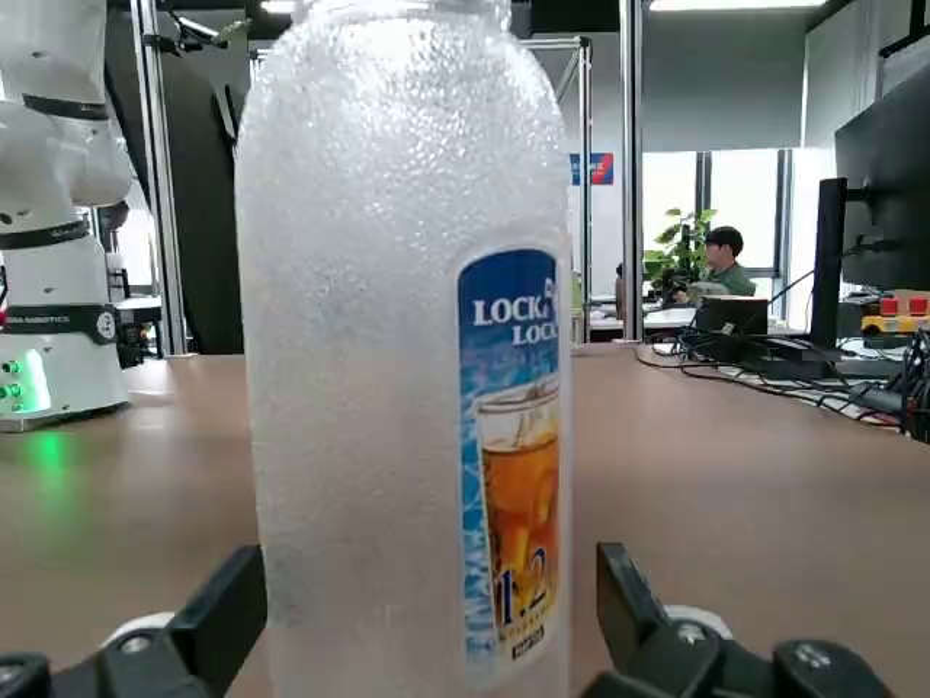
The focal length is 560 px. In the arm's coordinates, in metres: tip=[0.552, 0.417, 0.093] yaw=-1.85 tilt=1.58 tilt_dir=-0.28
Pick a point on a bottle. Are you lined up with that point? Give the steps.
Bottle: at (407, 349)
Going straight down, the gripper lands: below the picture
Error right in the picture ≈ -0.003 m
Error up in the picture ≈ -0.029 m (measured in the arm's xy plane; from this camera angle, the point appears above the landing spot)
Picture right, in the arm's axes = (cos(yaw), sin(yaw)) = (cos(-1.85), sin(-1.85)) = (-0.276, -0.961)
Picture up, in the arm's axes = (-sin(yaw), cos(yaw)) = (0.961, -0.276)
Move = error right · picture right + error up · picture up = -0.003 · (-0.276, -0.961) + (-0.029) · (0.961, -0.276) = (-0.027, 0.011) m
Goal = tip + move = (0.552, 0.417) + (-0.027, 0.011) = (0.525, 0.428) m
Length of the move = √((-0.027)² + 0.011²) = 0.029 m
Lined up (within 0.02 m)? 0.029 ≥ 0.02, so no
